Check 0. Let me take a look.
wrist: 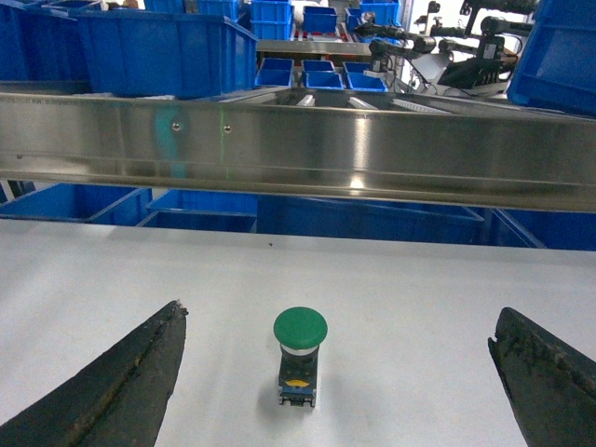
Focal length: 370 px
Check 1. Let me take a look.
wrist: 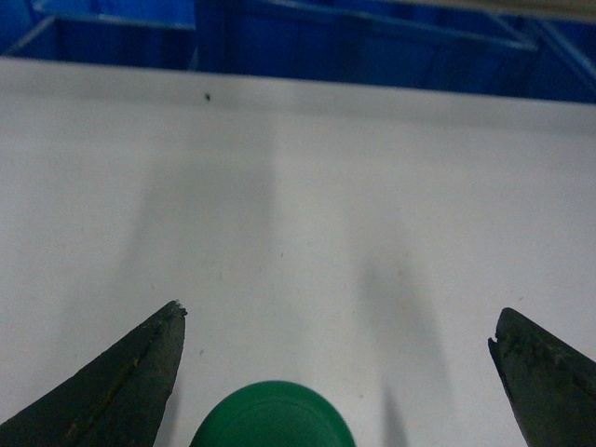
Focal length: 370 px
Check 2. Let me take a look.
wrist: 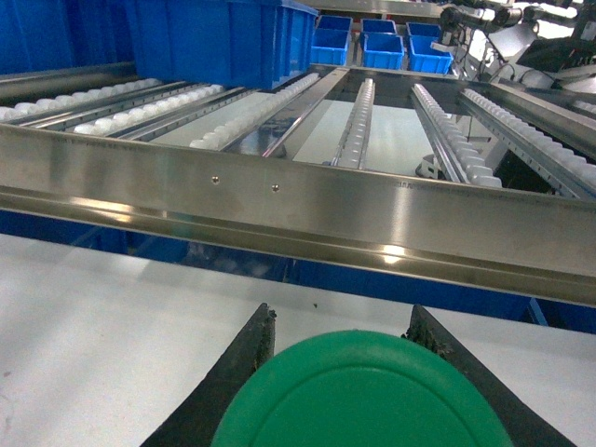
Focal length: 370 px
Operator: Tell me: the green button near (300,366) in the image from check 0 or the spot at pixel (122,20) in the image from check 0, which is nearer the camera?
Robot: the green button near (300,366) in the image from check 0
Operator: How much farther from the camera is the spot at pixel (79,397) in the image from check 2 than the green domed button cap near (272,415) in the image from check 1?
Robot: 24.7 cm
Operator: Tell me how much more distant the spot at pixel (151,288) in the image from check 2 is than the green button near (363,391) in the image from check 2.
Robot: approximately 36.0 cm
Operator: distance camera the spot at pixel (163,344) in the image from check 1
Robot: approximately 8.5 cm
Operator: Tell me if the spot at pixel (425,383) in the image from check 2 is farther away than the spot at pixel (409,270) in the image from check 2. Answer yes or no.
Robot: no
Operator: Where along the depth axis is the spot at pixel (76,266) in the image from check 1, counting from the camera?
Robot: approximately 17.6 cm
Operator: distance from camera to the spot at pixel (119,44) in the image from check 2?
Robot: approximately 81.7 cm
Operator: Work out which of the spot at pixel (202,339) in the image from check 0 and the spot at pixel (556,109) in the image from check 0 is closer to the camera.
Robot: the spot at pixel (202,339) in the image from check 0
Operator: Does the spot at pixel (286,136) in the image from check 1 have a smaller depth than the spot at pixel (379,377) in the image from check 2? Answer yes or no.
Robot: no
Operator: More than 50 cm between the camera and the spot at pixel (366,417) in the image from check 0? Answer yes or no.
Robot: no
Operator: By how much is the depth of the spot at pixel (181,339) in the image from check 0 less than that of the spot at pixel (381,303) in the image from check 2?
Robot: 32.7 cm
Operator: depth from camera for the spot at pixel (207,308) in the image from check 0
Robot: approximately 37.6 cm
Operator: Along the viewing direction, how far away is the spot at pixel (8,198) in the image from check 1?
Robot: approximately 19.1 cm
